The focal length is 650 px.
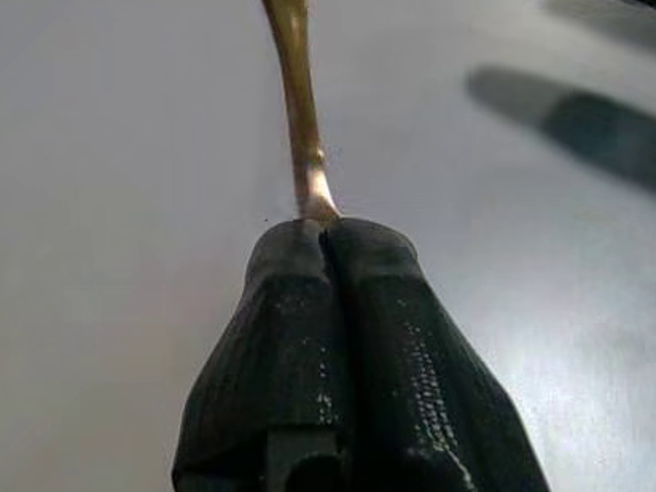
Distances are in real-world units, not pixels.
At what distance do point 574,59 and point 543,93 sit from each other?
18 millimetres

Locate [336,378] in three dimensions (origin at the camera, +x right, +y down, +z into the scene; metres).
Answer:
(0.001, 0.013, 0.064)

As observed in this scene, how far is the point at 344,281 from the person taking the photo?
79 mm

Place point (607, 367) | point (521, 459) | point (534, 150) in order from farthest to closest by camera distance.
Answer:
point (534, 150) → point (607, 367) → point (521, 459)

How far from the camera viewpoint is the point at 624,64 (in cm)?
18.8

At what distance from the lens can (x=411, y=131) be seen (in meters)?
0.17

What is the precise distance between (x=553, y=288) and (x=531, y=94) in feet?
0.22

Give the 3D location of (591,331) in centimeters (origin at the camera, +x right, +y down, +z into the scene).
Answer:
(5.0, 1.6, 13.0)

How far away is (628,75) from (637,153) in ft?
0.11

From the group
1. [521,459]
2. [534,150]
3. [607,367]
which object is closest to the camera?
[521,459]

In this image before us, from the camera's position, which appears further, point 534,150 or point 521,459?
point 534,150

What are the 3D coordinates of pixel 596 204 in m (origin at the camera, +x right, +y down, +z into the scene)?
(0.062, -0.010, 0.155)

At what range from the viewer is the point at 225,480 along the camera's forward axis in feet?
0.20

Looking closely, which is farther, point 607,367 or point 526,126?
point 526,126

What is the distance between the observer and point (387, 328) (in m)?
0.07

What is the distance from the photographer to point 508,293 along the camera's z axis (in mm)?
137

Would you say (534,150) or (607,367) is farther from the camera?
(534,150)

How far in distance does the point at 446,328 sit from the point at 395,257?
0.01 metres

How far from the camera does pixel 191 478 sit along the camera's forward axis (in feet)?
0.20

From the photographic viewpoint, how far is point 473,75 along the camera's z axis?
18.9 centimetres

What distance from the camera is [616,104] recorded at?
178 millimetres
